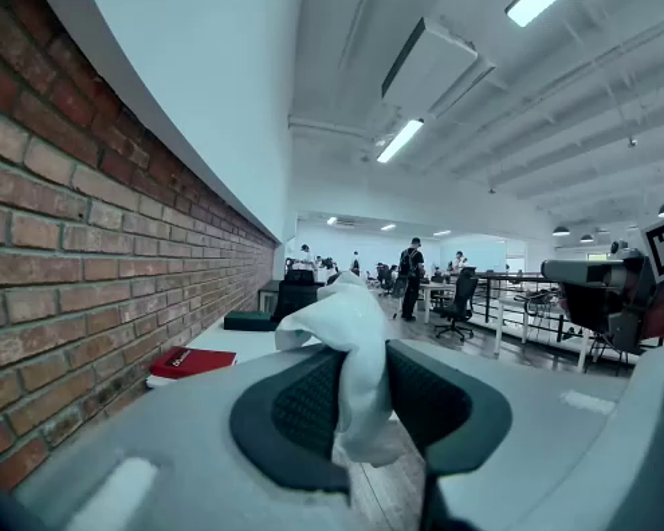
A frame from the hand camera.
which is nearer, the point at 451,291 or the point at 309,284
point at 309,284

which is nearer, the point at 484,71 or the point at 298,164
point at 484,71

which is nearer, the point at 431,295 or the point at 433,71
point at 433,71

Tell me the distance between the point at 482,188 and the point at 298,164. Give it in feet.
15.0

